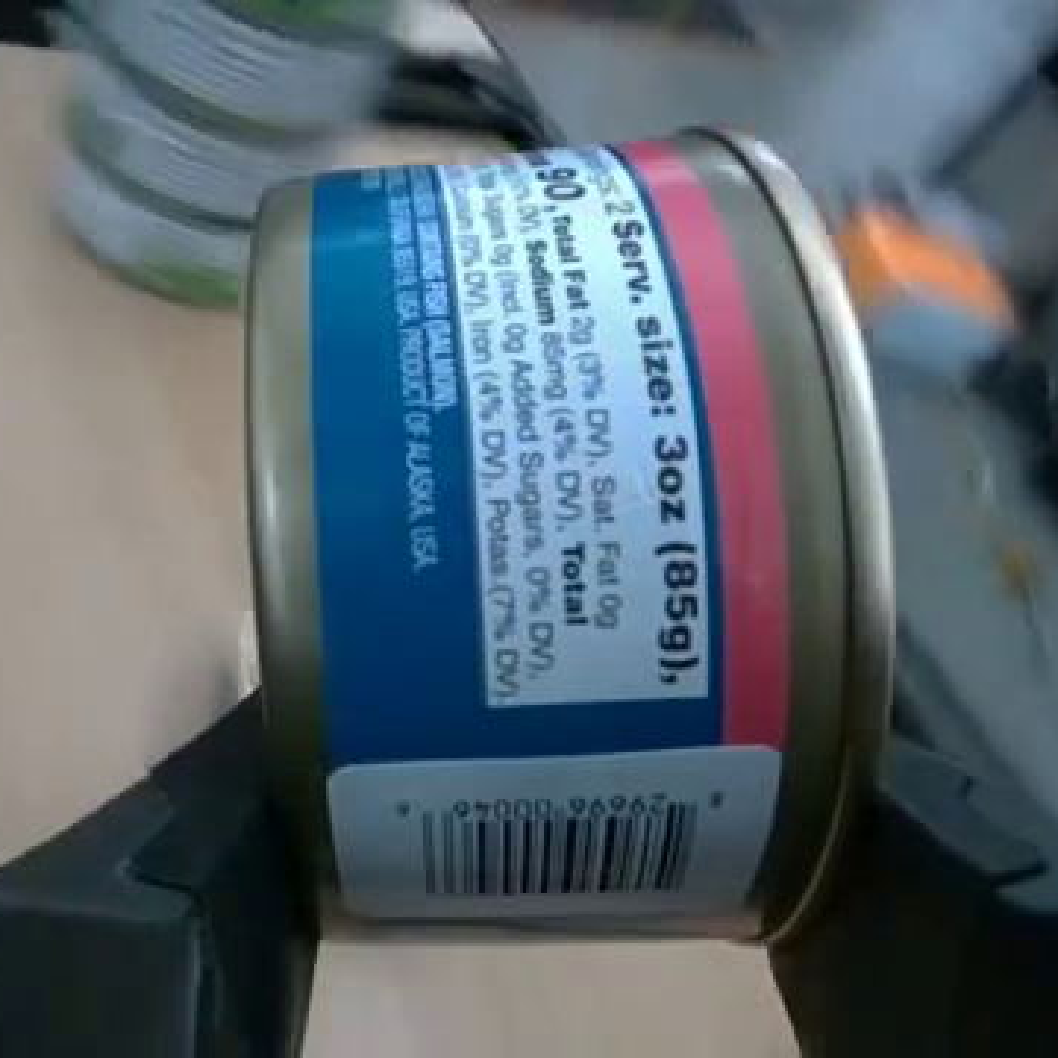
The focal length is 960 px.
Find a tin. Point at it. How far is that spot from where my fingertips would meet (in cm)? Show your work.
Where the fingertips would meet: at (532, 699), depth: about 10.9 cm
Tin: at (574, 504), depth: about 6.9 cm
Forward = object depth - fingertip depth = 6.9 - 10.9 = -4.0 cm
Right of the fingertips: about -0.1 cm
Down from the fingertips: about -2.1 cm
Distance = sqrt(forward^2 + right^2 + down^2) = sqrt((-4.0)^2 + (-0.1)^2 + (-2.1)^2) = 4.5 cm
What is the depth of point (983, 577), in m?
2.192
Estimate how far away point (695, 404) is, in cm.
7.0
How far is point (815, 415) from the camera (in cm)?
7.0
